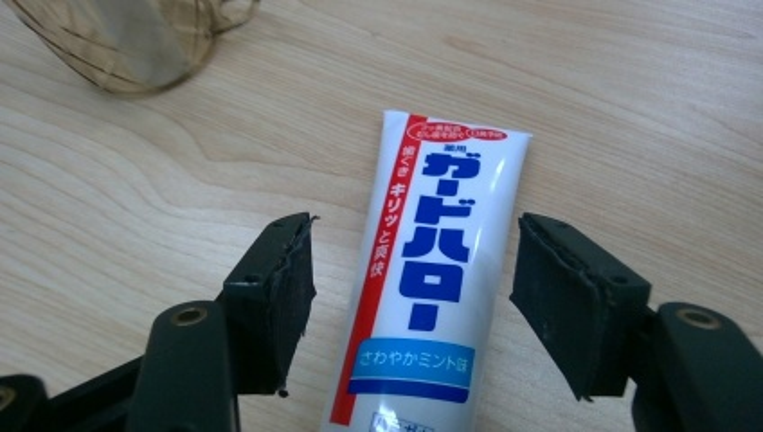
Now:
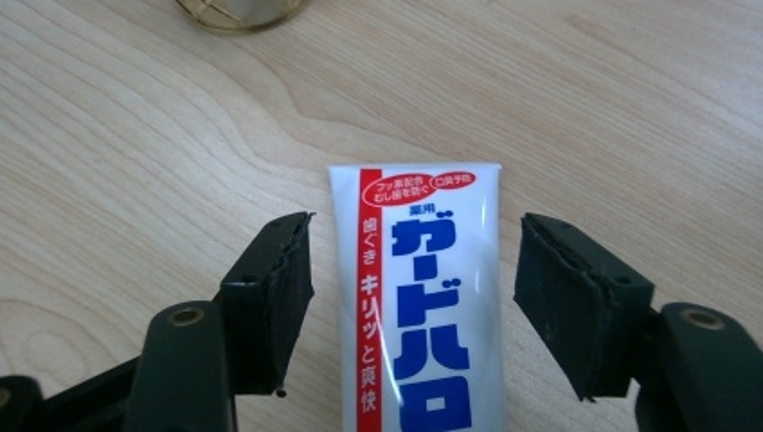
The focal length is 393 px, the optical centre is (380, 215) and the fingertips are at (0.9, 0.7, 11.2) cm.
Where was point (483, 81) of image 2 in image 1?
[374, 105]
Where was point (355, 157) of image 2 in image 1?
[261, 189]
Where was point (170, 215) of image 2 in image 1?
[85, 271]
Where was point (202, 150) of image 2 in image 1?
[115, 206]
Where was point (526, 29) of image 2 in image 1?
[409, 54]
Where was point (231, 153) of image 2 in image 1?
[143, 205]
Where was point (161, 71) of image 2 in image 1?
[72, 139]
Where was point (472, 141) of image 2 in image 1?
[368, 159]
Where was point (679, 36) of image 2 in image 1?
[544, 42]
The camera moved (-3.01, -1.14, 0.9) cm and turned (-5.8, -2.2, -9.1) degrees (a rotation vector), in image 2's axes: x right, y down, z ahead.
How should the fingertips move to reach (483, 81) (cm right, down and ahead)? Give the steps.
In image 1: (374, 105)
Lens distortion: small
With the camera's turn undone = (374, 105) rotated by (5.8, 2.2, 9.1) degrees = (410, 62)
Disparity in x = 410 - 483 = -73 px
Pixels from centre = 410 - 380 = 30 px
Depth = (focal length * move right - pixels from centre * move ahead) / disparity = (393 * (-3.01) - 30 * 0.9) / (-73) = (-1182.93 - 27) / (-73) = -1209.93 / (-73) = 16.6 cm
Right of the camera = (x - centre x) * depth / focal length = (483 - 380) * 16.6 / 393 = 4.4 cm
Down from the camera = (y - centre y) * depth / focal length = (81 - 215) * 16.6 / 393 = -5.7 cm
From the fingertips = (right, down, depth) - fingertips = (4.4, -5.7, 16.6) - (0.9, 0.7, 11.2) = (3.5, -6.4, 5.4) cm
Would closing now pinch that exact spot? no
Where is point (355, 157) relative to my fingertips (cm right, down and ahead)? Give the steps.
In image 1: (261, 189)
Lens distortion: small
With the camera's turn undone = (261, 189) rotated by (5.8, 2.2, 9.1) degrees = (284, 132)
Disparity in x = 284 - 355 = -71 px
Pixels from centre = 284 - 380 = -96 px
Depth = (focal length * move right - pixels from centre * move ahead) / disparity = (393 * (-3.01) - (-96) * 0.9) / (-71) = (-1182.93 - (-86.4)) / (-71) = -1096.53 / (-71) = 15.4 cm
Right of the camera = (x - centre x) * depth / focal length = (355 - 380) * 15.4 / 393 = -1.0 cm
Down from the camera = (y - centre y) * depth / focal length = (157 - 215) * 15.4 / 393 = -2.3 cm
From the fingertips = (right, down, depth) - fingertips = (-1.0, -2.3, 15.4) - (0.9, 0.7, 11.2) = (-1.9, -3.0, 4.2) cm
Would closing now pinch that exact spot? no
